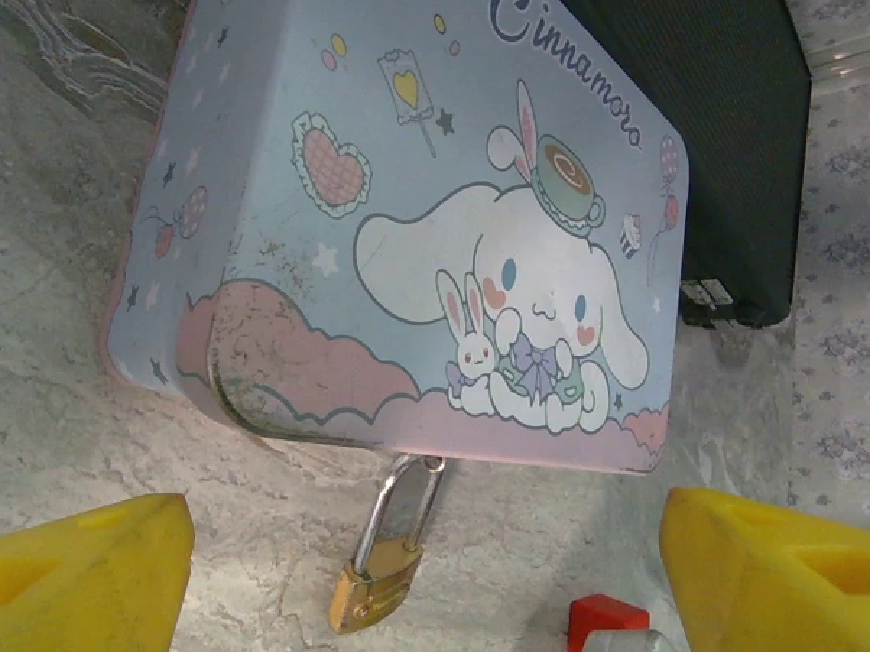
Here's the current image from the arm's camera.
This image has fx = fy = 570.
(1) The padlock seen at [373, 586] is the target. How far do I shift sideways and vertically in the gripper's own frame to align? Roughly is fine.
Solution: The gripper should go 15 mm left and 84 mm down.
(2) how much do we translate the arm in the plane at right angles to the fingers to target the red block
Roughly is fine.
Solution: About 89 mm right and 190 mm down.
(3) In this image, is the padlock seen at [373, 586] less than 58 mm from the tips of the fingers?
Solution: Nope.
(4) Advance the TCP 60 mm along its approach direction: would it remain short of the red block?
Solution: Yep.
